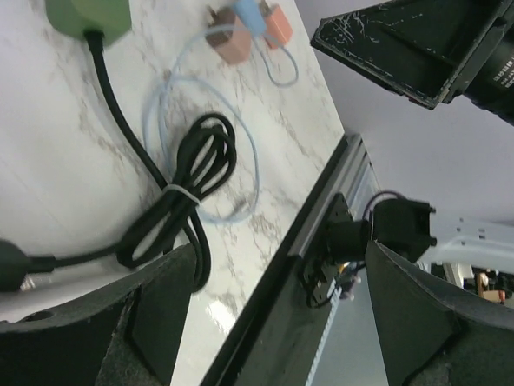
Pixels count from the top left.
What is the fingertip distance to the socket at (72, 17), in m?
0.219 m.
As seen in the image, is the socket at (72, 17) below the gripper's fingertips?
No.
